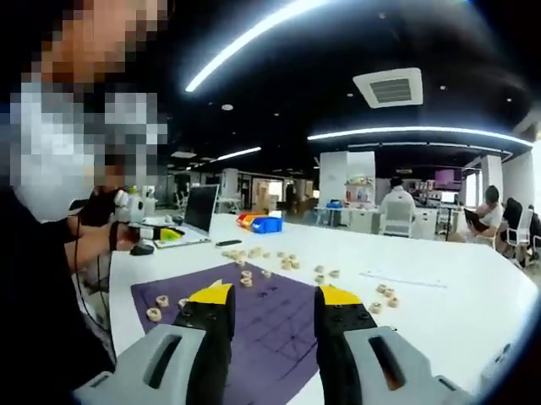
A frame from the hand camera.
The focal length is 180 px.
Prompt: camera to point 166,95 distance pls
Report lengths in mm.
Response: It's 2242 mm away.

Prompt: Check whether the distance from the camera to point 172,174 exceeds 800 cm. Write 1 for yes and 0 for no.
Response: 0

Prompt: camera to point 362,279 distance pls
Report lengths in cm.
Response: Looks like 41.0 cm.

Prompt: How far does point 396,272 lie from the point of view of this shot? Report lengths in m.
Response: I'd estimate 0.423 m.

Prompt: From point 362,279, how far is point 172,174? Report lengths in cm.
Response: Close to 586.8 cm.

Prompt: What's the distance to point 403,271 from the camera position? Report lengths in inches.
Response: Roughly 16.5 in.

